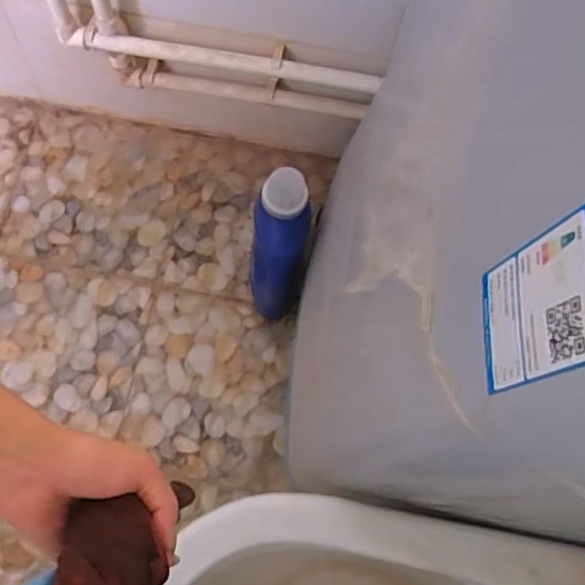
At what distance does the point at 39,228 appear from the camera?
115.7 centimetres

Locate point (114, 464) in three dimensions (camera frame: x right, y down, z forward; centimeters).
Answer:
(-10.7, 10.3, 38.4)

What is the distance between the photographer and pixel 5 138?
1.197 meters

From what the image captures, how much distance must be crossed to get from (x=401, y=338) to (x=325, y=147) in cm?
42.5

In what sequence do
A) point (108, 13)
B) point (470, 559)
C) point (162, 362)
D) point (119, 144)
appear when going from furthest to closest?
point (119, 144) → point (162, 362) → point (108, 13) → point (470, 559)

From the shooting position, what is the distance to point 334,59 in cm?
95.7

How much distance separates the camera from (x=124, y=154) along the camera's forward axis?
1217 millimetres

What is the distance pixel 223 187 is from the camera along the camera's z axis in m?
1.209

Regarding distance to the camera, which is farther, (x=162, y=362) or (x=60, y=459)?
(x=162, y=362)

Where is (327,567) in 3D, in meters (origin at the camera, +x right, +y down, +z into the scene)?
(0.038, 0.306, 0.737)

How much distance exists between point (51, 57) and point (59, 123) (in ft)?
0.532

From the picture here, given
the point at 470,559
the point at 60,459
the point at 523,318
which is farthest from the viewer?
the point at 470,559

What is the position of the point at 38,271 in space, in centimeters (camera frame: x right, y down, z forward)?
(-45.6, -3.8, 113.5)

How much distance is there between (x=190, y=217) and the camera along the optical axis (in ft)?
3.910

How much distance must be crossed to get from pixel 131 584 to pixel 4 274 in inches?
35.47

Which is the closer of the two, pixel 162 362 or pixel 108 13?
pixel 108 13

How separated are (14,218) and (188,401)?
1.541 feet

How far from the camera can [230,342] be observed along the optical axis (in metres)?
1.120

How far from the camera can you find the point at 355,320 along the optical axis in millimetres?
1002

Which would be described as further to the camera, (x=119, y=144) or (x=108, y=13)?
(x=119, y=144)

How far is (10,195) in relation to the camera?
1.176 meters

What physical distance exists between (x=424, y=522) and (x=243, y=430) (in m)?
0.477
